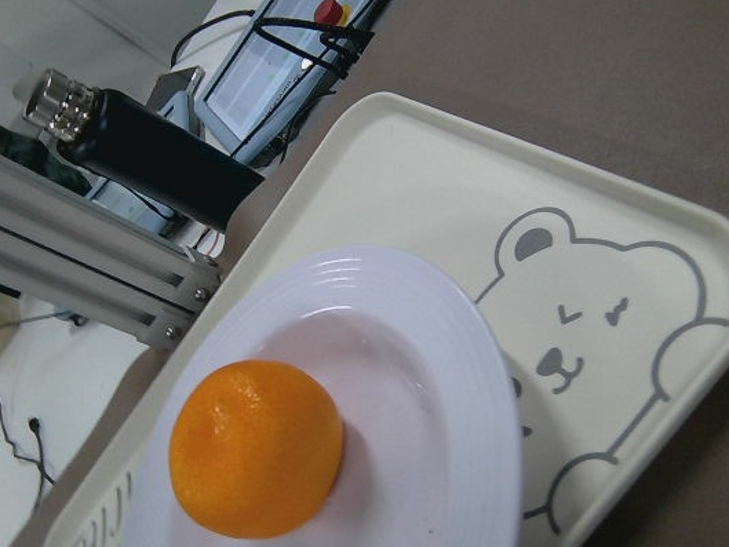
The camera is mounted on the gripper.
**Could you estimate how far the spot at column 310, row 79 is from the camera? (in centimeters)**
62.2

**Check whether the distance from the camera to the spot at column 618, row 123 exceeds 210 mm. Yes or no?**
yes

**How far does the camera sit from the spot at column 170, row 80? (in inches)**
38.9

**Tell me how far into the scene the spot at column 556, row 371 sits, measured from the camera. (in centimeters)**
23.6

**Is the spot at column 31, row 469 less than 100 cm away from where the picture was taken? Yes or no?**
yes

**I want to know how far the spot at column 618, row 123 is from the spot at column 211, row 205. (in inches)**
16.3

